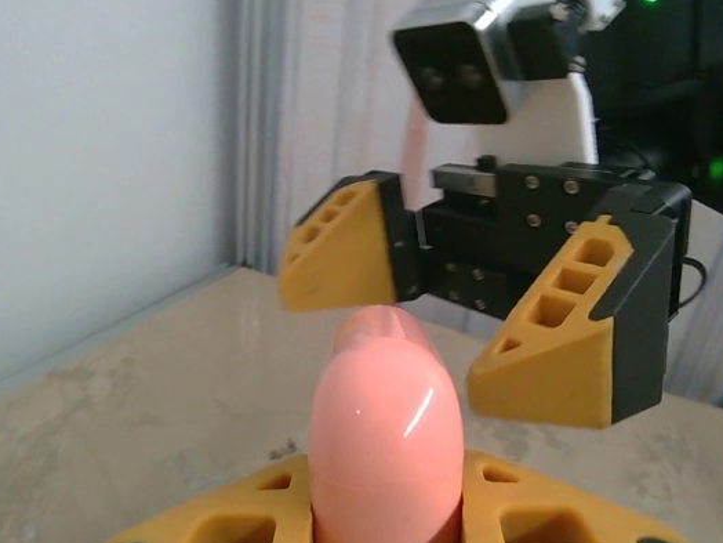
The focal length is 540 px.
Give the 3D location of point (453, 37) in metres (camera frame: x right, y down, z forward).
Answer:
(0.030, -0.077, 0.178)

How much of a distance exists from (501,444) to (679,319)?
0.328 m

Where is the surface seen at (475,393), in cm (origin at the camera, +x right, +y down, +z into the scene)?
(3.0, 3.2, 14.1)

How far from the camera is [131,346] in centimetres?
61.9

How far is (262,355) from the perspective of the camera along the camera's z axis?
0.628m

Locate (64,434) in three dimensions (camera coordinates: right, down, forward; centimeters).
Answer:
(-26.3, 14.4, 47.9)

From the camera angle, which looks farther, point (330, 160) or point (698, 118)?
point (330, 160)

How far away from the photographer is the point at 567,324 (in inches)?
5.44

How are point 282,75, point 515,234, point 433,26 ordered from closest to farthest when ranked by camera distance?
1. point 433,26
2. point 515,234
3. point 282,75

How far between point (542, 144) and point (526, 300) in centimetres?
8.3

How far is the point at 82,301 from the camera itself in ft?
2.311

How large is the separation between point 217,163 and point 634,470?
0.720 m

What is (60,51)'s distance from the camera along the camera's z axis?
0.586 metres

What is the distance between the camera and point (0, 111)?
54.7 centimetres

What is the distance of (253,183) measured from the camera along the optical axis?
0.854 m

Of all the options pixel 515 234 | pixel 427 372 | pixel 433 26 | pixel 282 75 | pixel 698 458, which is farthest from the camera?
pixel 282 75

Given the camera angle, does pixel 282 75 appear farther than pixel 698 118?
Yes

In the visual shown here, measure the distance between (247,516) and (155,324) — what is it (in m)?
0.646

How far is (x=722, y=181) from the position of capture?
24.0cm

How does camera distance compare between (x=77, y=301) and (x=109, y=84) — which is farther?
(x=77, y=301)

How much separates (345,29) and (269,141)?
0.656 ft

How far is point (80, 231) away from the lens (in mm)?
673

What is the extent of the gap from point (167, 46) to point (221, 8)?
0.123 metres
